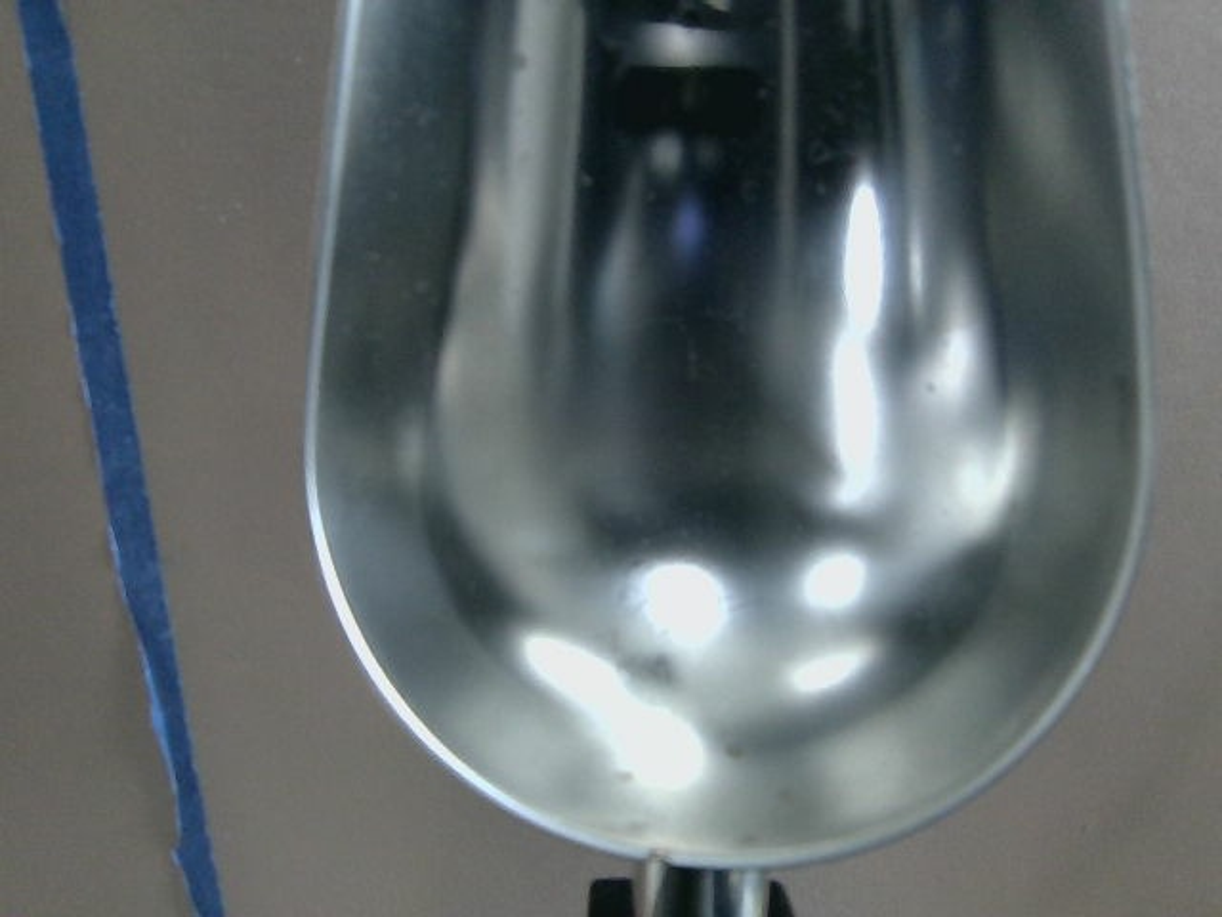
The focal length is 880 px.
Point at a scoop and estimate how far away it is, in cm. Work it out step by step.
Position in the image: (728, 449)
Opposite edges: (308, 458), (1148, 458)
Span in pixels = 1148 - 308 = 840 px
Physical span ~ 15.5 cm
Depth = focal length * physical span / span in pixels = 880 * 15.5 / 840 = 16.2 cm
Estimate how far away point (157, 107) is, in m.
0.176
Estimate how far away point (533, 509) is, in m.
0.157
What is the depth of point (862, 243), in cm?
15.9
